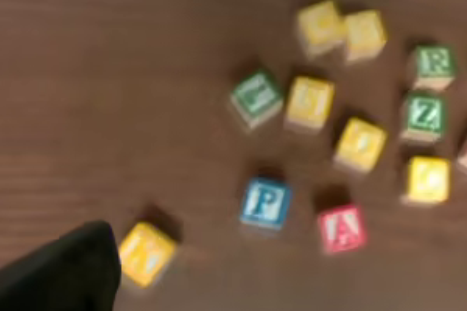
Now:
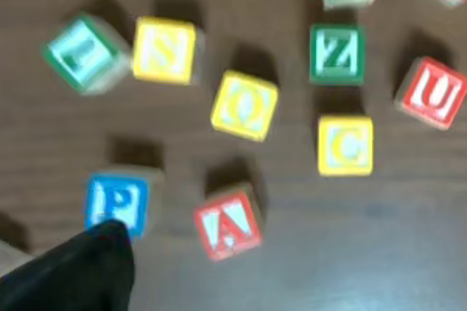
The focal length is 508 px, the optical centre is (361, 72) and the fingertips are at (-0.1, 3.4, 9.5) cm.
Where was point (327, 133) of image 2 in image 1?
[418, 168]
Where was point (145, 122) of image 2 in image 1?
[283, 153]
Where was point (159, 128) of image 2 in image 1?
[293, 159]
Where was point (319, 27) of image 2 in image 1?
[414, 96]
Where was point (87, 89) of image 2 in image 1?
[254, 120]
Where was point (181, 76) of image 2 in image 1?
[319, 119]
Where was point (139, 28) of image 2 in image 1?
[295, 82]
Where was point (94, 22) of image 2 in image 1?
[266, 76]
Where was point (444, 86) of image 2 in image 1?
out of view
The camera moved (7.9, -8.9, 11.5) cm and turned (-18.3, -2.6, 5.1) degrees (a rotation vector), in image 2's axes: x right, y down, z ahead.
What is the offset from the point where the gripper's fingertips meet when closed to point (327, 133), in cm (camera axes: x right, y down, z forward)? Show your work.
In image 1: (418, 168)
Lens distortion: small
With the camera's turn undone = (418, 168) rotated by (18.3, 2.6, -5.1) degrees = (442, -2)
Shift in y = -2 − 133 = -135 px
Pixels from centre = -2 − 72 = -74 px
Depth = (focal length × move down − pixels from centre × move ahead) / shift = (508 × (-8.9) − (-74) × 11.5) / (-135) = (-4521.2 − (-851)) / (-135) = -3670.2 / (-135) = 27.2 cm
Right of the camera = (x − centre x) × depth / focal length = (327 − 361) × 27.2 / 508 = -1.8 cm
Down from the camera = (y − centre y) × depth / focal length = (133 − 72) × 27.2 / 508 = 3.3 cm
From the fingertips = (right, down, depth) − fingertips = (-1.8, 3.3, 27.2) − (-0.1, 3.4, 9.5) = (-1.7, -0.1, 17.7) cm
Is that point where the fingertips would close? no
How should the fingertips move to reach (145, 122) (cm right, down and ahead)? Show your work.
In image 1: (283, 153)
Lens distortion: small
With the camera's turn undone = (283, 153) rotated by (18.3, 2.6, -5.1) degrees = (307, -5)
Shift in x = 307 − 145 = 162 px
Pixels from centre = 307 − 361 = -54 px
Depth = (focal length × move right − pixels from centre × move ahead) / shift = (508 × 7.9 − (-54) × 11.5) / 162 = (4013.2 − (-621)) / 162 = 4634.2 / 162 = 28.6 cm
Right of the camera = (x − centre x) × depth / focal length = (145 − 361) × 28.6 / 508 = -12.2 cm
Down from the camera = (y − centre y) × depth / focal length = (122 − 72) × 28.6 / 508 = 2.8 cm
From the fingertips = (right, down, depth) − fingertips = (-12.2, 2.8, 28.6) − (-0.1, 3.4, 9.5) = (-12.1, -0.6, 19.1) cm
Is that point where the fingertips would close? no
